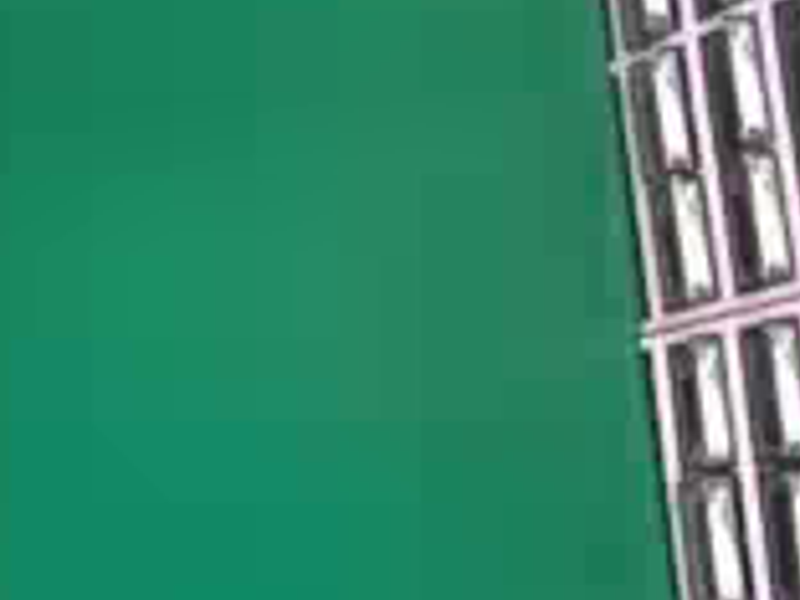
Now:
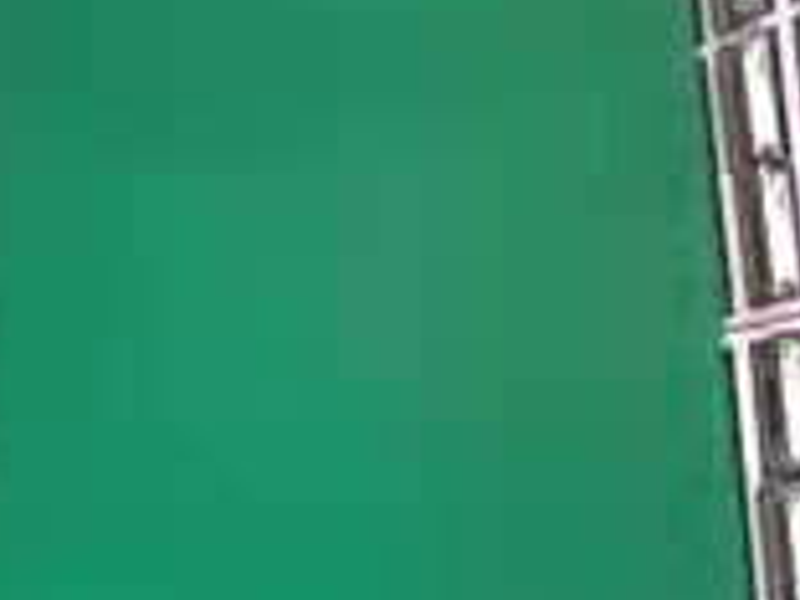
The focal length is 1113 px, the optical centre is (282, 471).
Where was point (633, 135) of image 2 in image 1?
[553, 147]
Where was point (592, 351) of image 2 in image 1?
[520, 354]
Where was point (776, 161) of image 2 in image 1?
[687, 172]
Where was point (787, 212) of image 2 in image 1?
[698, 222]
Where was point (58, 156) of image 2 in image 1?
[9, 162]
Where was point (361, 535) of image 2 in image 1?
[308, 533]
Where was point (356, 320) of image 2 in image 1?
[298, 324]
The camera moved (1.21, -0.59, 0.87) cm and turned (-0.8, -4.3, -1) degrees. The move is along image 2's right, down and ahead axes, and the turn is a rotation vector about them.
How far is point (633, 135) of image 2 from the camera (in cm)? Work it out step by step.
In image 1: (553, 147)
Lens distortion: small
Without the rotation = (553, 147) rotated by (0.8, 4.3, 1) degrees = (651, 128)
Disparity in x = 651 − 633 = 18 px
Pixels from centre = 651 − 282 = 369 px
Depth = (focal length × move right − pixels from centre × move ahead) / disparity = (1113 × 1.21 − 369 × 0.87) / 18 = (1346.73 − 321.03) / 18 = 1025.7 / 18 = 57.0 cm
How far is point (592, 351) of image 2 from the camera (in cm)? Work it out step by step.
In image 1: (520, 354)
Lens distortion: small
Without the rotation = (520, 354) rotated by (0.8, 4.3, 1) degrees = (612, 341)
Disparity in x = 612 − 592 = 20 px
Pixels from centre = 612 − 282 = 330 px
Depth = (focal length × move right − pixels from centre × move ahead) / disparity = (1113 × 1.21 − 330 × 0.87) / 20 = (1346.73 − 287.1) / 20 = 1059.63 / 20 = 53.0 cm
